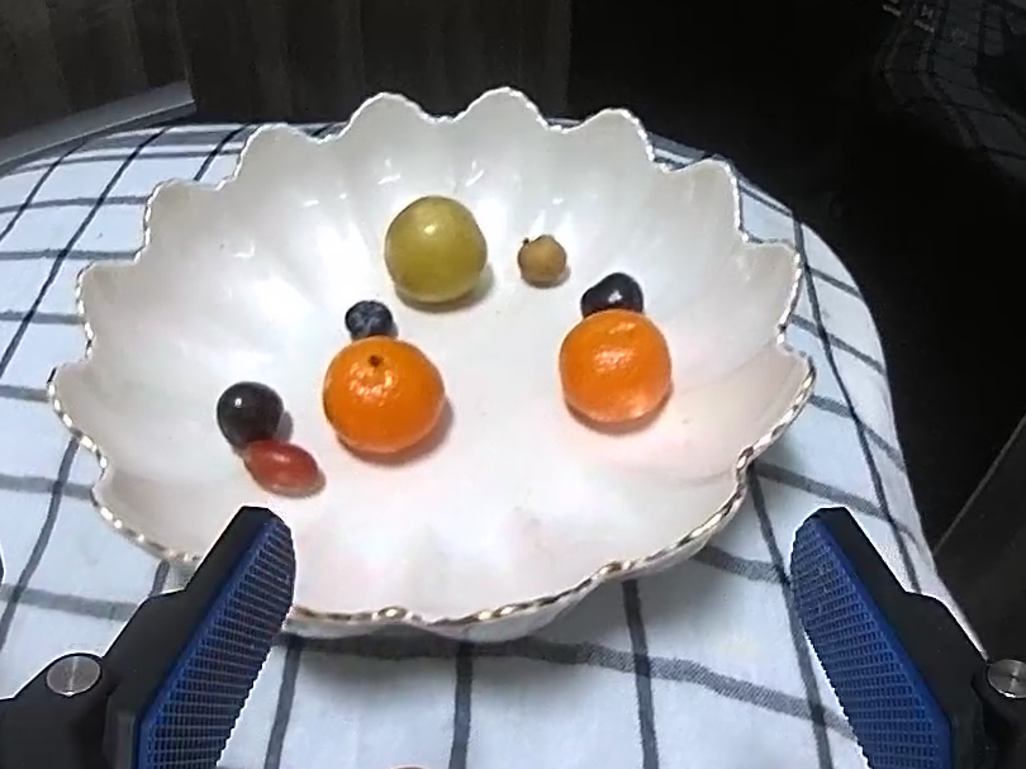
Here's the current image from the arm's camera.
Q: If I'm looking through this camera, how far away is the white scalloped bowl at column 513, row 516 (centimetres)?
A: 28.0
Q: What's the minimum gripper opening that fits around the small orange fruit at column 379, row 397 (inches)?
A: 1.8
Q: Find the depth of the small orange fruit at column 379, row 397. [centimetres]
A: 28.4
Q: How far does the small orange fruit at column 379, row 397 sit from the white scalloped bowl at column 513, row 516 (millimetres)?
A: 66
